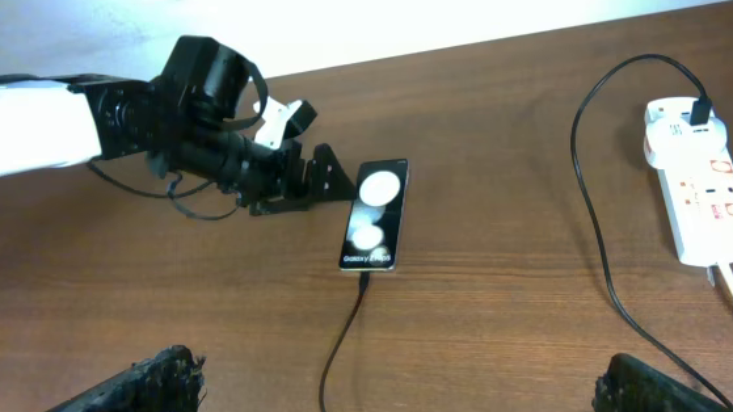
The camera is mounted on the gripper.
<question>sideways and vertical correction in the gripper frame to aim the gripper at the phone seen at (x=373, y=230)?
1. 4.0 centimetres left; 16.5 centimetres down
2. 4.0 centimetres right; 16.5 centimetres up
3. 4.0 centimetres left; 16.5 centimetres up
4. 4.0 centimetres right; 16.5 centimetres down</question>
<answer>1</answer>
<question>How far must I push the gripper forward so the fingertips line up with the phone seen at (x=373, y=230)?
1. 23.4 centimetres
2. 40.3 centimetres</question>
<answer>2</answer>
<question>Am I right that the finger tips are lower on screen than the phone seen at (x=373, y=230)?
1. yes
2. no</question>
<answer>1</answer>
